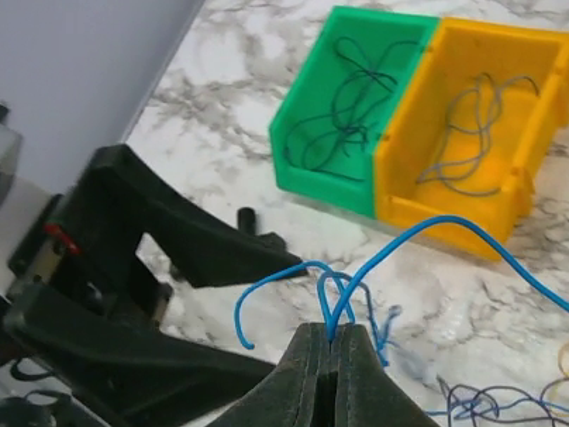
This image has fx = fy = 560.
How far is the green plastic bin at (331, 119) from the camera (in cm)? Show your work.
Actual size: about 18.2 cm
Opposite edges: (313, 197), (375, 11)
Size in the image = sqrt((375 - 313)^2 + (197 - 11)^2) = 196 px
Distance = focal length * actual size / size in the image = 560 * 18.2 / 196 = 52.0 cm
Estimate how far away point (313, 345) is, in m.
0.12
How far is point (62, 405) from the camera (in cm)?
57.3
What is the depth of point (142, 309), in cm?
31.7
